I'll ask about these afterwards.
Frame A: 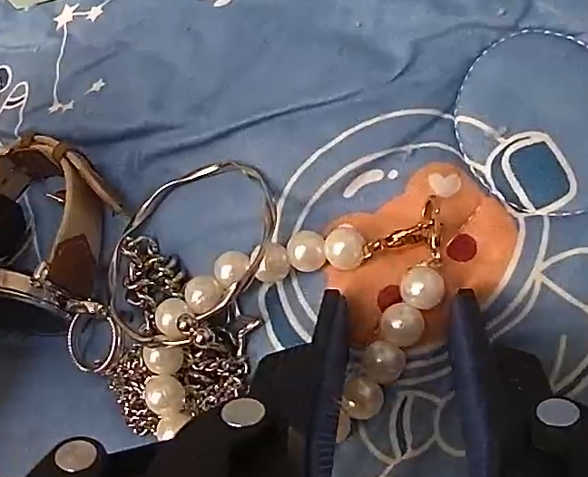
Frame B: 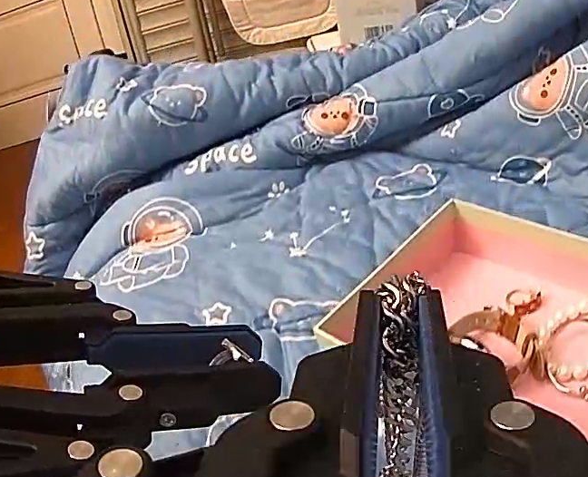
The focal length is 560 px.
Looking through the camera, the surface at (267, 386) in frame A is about 0.09 metres away.
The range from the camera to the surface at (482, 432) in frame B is 0.08 metres.
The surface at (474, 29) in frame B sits 0.46 metres from the camera.
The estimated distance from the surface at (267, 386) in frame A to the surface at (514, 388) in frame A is 0.04 metres.
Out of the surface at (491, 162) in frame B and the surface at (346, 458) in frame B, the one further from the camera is the surface at (491, 162) in frame B.
